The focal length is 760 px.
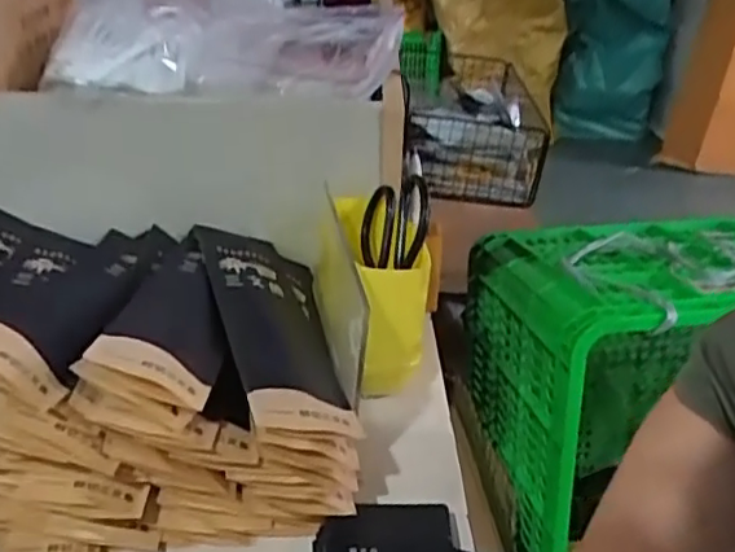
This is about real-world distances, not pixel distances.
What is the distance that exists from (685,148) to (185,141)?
187.7 centimetres

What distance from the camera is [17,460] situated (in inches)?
17.67

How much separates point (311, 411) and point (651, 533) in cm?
20.0

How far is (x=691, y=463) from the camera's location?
0.368 metres

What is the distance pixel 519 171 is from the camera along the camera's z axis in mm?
769

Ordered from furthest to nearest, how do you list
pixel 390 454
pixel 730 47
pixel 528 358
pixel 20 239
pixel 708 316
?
1. pixel 730 47
2. pixel 528 358
3. pixel 708 316
4. pixel 20 239
5. pixel 390 454

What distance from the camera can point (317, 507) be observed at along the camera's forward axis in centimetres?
47.7

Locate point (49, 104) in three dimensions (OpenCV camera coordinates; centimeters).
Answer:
(-28.1, -15.2, 67.2)

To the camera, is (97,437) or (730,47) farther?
(730,47)

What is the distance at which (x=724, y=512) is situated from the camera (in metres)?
0.349

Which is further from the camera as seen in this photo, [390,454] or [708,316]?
[708,316]

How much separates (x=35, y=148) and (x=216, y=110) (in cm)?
26.1

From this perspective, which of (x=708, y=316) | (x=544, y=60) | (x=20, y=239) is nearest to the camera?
(x=20, y=239)

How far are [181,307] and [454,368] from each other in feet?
1.738

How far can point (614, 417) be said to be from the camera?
43.31 inches

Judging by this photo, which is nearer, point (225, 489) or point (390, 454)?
point (225, 489)

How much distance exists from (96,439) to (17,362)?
2.49 inches

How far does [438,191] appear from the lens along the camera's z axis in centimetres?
76.0

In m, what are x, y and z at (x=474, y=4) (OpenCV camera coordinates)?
(0.328, -0.832, 2.329)

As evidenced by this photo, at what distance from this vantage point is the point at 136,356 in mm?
440

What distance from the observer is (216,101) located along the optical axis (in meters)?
0.614

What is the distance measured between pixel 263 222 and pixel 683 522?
2.174 ft

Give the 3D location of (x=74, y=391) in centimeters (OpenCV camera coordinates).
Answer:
(-17.2, 6.8, 44.6)
